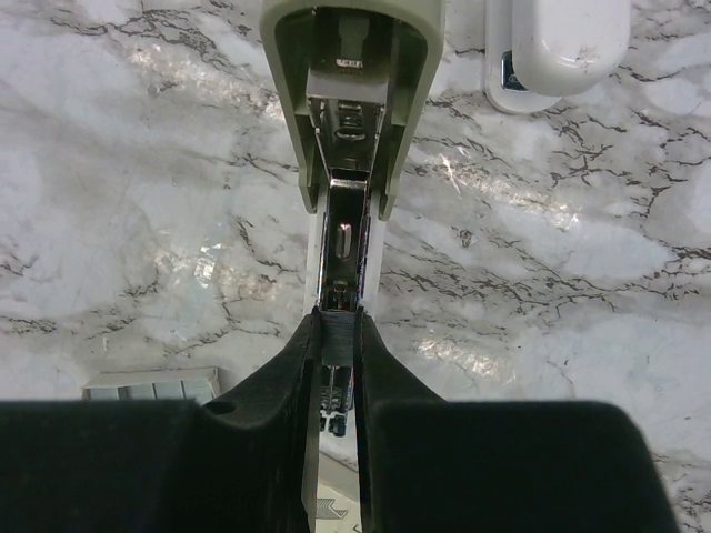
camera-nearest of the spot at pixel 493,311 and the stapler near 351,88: The stapler near 351,88
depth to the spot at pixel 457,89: 16.7 cm
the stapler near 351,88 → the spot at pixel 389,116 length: 1.9 cm
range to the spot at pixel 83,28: 16.4 cm
